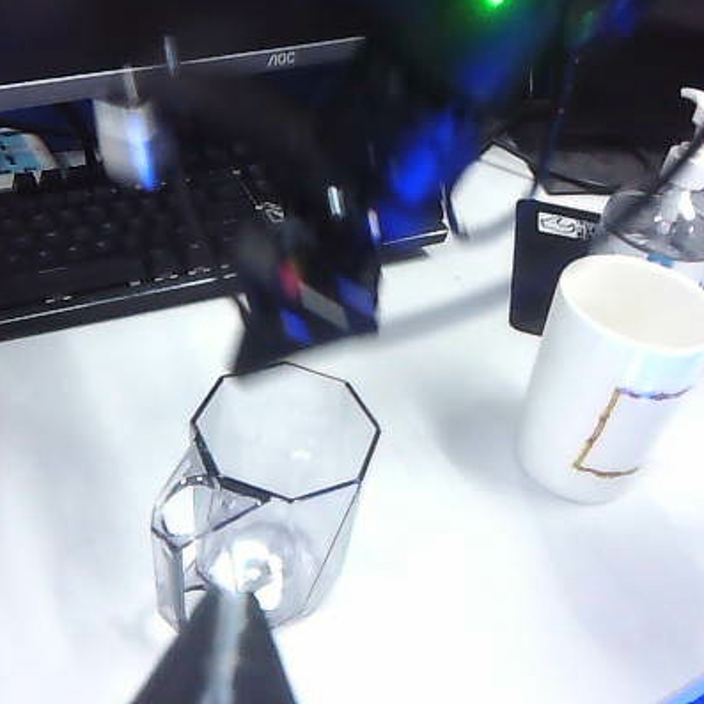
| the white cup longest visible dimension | 140 mm |
